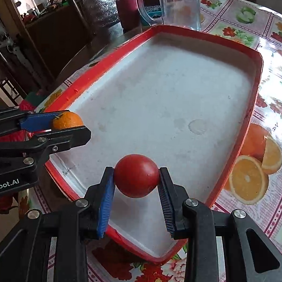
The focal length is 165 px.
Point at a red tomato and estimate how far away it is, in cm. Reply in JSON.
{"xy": [137, 175], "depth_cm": 10.5}
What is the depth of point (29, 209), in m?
0.147
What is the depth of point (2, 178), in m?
0.067
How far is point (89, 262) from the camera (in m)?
0.108
